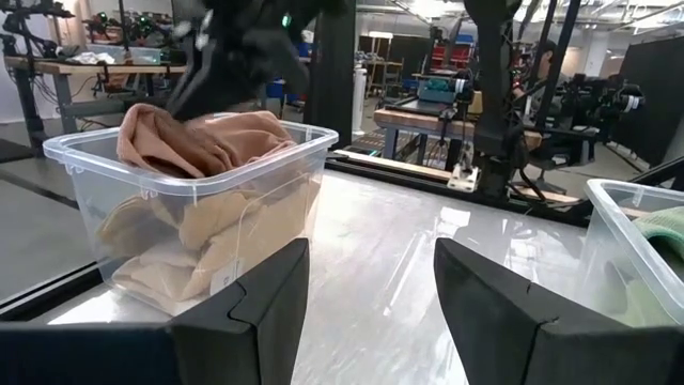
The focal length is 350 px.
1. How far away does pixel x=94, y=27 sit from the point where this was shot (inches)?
135.5 in from the camera.
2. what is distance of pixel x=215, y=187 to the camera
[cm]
Roughly 24.9 cm from the viewpoint.
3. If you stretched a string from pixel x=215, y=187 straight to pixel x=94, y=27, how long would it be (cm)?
I get 434.4 cm.
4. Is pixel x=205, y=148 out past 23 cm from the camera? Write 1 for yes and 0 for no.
1
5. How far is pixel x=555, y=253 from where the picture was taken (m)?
Depth: 0.503 m.
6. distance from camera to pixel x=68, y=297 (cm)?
Approximately 33.9 cm.
